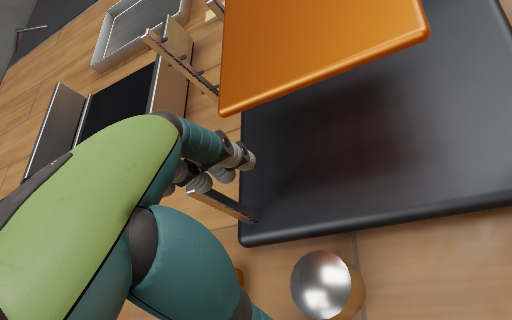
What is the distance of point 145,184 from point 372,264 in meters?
0.24

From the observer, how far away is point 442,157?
27.2cm

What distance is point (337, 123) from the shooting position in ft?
1.11

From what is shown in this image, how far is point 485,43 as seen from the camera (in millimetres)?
291

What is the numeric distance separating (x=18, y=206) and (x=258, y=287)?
0.29m

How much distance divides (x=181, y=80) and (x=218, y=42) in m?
0.09

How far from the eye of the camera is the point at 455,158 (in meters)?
0.27

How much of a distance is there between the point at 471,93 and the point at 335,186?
0.438 feet

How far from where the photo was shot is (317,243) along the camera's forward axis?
1.060ft

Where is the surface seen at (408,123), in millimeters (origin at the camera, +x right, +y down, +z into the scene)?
(132, -32, 299)

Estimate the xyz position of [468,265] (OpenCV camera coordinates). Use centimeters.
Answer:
(15.6, 7.7, 25.3)

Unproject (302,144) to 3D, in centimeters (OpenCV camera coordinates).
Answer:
(4.7, -1.6, 35.2)

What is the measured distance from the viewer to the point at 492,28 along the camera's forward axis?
0.962ft

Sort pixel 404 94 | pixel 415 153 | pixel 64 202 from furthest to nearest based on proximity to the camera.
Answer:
pixel 404 94, pixel 415 153, pixel 64 202

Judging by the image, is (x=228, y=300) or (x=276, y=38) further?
(x=276, y=38)

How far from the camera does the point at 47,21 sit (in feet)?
14.61

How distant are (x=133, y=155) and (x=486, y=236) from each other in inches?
10.30

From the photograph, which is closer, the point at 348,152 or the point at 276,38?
the point at 276,38

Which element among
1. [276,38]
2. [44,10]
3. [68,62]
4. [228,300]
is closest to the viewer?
[228,300]

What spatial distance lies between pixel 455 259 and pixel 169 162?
0.786 ft

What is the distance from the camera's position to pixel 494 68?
0.28 metres

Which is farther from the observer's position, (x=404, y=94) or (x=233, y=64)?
(x=404, y=94)

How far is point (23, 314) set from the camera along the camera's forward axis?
0.209 feet
